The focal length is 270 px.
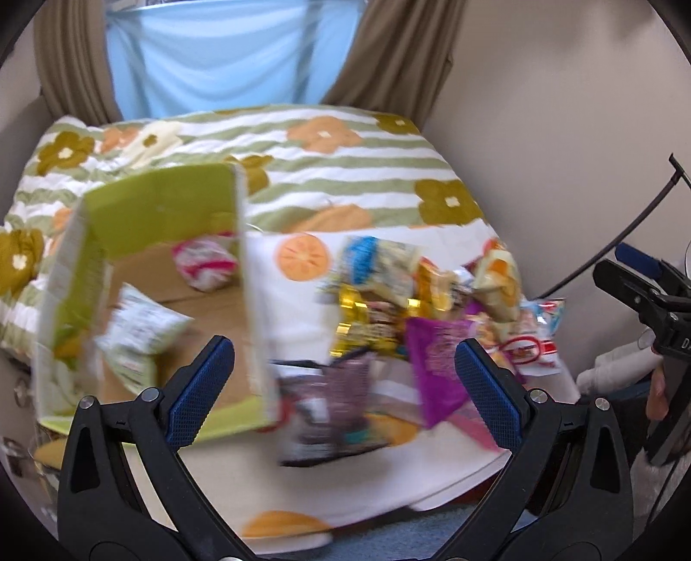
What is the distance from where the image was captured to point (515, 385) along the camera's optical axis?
0.226 feet

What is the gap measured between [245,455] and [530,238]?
978mm

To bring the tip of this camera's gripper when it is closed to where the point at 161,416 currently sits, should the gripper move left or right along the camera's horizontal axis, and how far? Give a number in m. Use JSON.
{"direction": "left", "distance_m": 0.054}

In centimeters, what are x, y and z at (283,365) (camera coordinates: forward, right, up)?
(26.5, -6.6, -10.6)

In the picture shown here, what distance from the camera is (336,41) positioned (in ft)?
3.170

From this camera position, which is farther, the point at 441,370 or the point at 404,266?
the point at 404,266

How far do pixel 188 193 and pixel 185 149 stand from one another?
0.682 meters

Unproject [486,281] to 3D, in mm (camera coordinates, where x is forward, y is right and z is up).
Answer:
(266, 155, -17)

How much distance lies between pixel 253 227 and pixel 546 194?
2.943 feet

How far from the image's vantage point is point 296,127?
940 mm

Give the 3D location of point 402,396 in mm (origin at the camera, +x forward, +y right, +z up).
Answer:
(263, 62, -142)

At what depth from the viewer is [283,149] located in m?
0.851

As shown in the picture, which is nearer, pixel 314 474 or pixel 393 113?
pixel 314 474

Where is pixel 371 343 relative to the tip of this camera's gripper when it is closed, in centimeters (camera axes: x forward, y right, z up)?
(15.8, 2.8, -5.1)

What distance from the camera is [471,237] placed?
1.524 ft

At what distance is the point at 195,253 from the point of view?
30.9 cm

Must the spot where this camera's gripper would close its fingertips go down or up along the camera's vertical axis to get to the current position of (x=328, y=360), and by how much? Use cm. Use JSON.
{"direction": "down", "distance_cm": 7.0}

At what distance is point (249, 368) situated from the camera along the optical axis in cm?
27.0

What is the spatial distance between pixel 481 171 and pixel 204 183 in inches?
40.72

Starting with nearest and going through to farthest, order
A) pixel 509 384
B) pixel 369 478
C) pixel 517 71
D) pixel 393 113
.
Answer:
1. pixel 509 384
2. pixel 369 478
3. pixel 517 71
4. pixel 393 113

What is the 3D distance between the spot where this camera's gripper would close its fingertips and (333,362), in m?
0.152

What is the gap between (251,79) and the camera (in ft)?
3.298

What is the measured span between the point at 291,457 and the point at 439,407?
0.162 m

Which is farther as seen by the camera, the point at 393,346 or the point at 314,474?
the point at 393,346

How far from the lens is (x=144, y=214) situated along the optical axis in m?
0.294

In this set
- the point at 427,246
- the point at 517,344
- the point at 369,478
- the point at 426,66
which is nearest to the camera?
the point at 369,478

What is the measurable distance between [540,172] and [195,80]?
1.499m
